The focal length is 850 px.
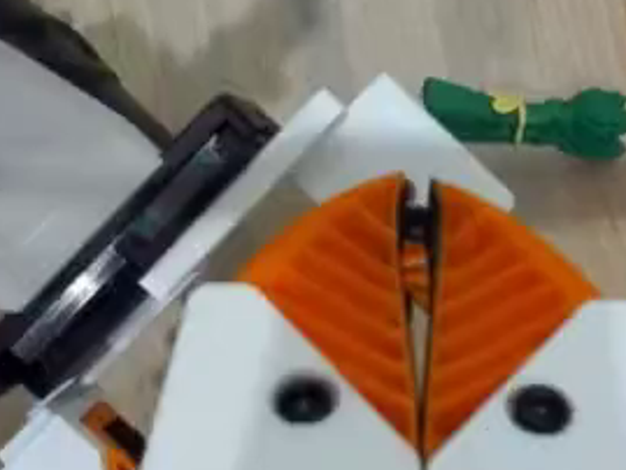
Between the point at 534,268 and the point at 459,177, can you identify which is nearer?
the point at 534,268

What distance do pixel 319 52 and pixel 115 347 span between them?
0.208 meters

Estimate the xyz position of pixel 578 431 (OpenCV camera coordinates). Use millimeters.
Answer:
(43, 32, 135)

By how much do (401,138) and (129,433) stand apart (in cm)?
12.7

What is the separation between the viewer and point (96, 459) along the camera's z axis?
0.851ft

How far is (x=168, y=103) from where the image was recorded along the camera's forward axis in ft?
1.422

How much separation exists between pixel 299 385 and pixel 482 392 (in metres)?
0.033

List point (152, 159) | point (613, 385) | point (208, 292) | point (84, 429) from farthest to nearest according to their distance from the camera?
point (84, 429), point (152, 159), point (208, 292), point (613, 385)

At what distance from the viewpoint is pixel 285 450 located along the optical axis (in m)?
0.134

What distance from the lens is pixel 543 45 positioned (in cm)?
40.9

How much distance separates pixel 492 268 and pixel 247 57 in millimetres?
281

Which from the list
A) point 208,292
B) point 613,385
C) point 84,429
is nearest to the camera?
point 613,385

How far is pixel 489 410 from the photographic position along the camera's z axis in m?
0.141

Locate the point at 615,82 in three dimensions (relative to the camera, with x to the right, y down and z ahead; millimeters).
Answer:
(150, -76, 406)

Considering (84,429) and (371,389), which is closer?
(371,389)

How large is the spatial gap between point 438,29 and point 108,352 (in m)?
0.236

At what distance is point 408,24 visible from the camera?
416 mm

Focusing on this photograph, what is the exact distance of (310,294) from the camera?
169 millimetres

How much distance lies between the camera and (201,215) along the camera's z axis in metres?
0.233

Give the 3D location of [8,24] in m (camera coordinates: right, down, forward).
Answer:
(-0.085, -0.060, 0.247)

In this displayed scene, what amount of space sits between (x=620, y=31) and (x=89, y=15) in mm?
264

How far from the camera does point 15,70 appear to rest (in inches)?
7.53

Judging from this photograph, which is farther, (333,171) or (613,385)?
(333,171)
